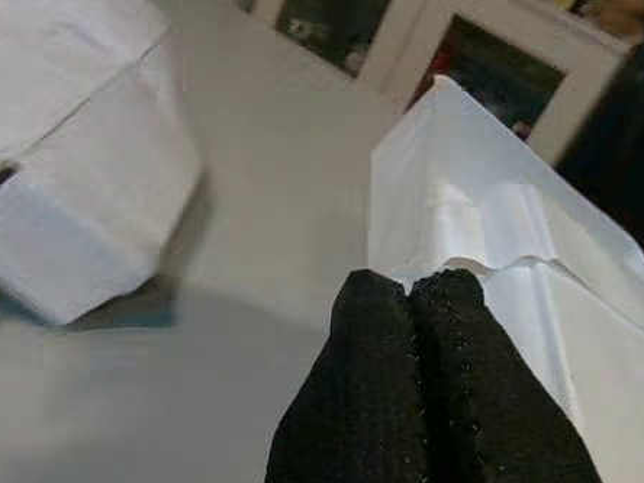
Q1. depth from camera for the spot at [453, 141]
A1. It's 16.2 cm away.

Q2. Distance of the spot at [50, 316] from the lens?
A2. 18.2 cm, roughly.

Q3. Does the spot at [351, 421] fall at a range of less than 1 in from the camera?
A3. No.

